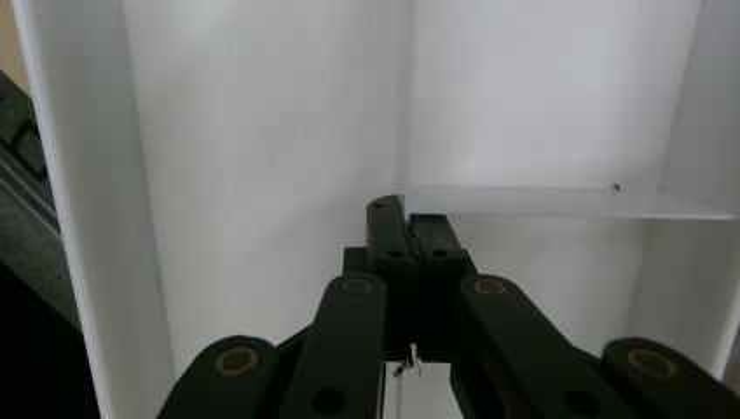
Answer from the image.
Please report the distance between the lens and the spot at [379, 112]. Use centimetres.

approximately 16.3 cm

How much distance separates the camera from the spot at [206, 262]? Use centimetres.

approximately 18.1 cm

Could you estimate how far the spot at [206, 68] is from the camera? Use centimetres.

approximately 15.9 cm

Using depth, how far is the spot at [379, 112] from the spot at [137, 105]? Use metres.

approximately 0.105 m

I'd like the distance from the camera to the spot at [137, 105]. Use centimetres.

approximately 16.3 cm

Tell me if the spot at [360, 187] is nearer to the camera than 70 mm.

no

